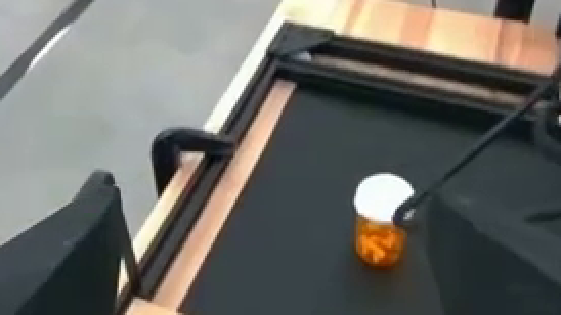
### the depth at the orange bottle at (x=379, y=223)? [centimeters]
52.0 cm.

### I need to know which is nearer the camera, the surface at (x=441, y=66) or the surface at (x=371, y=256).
The surface at (x=371, y=256).

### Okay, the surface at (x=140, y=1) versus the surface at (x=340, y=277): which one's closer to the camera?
The surface at (x=340, y=277).

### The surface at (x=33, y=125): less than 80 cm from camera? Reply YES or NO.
NO.

